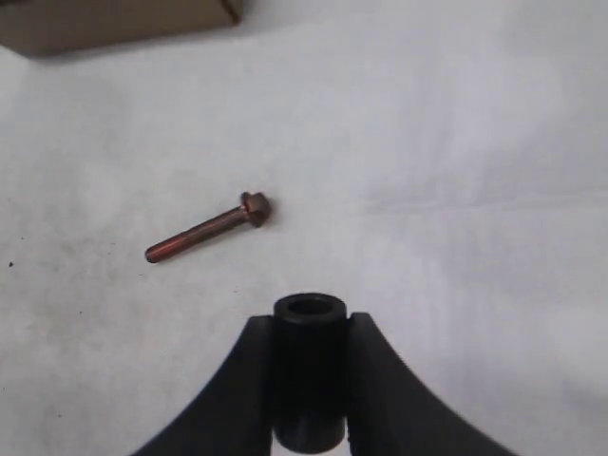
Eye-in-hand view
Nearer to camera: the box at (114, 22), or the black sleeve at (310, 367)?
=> The black sleeve.
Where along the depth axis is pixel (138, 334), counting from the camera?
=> About 10.3 inches.
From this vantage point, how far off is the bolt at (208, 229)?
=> About 9.9 inches.
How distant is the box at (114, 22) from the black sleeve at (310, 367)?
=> About 9.4 inches.
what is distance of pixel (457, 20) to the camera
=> About 9.5 inches.
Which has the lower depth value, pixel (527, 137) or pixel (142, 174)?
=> Pixel (527, 137).
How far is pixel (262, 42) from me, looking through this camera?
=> About 10.5 inches.
